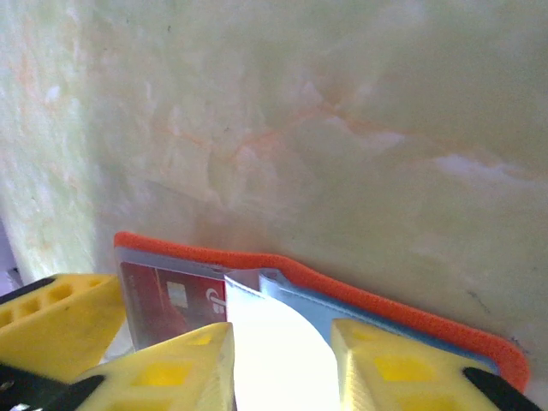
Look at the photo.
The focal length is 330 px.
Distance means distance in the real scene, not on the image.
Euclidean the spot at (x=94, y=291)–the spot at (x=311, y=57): 13.4cm
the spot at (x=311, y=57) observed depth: 8.8cm
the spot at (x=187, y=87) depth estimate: 12.3cm
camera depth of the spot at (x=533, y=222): 6.7cm
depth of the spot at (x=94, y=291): 14.8cm
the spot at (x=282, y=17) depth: 9.0cm
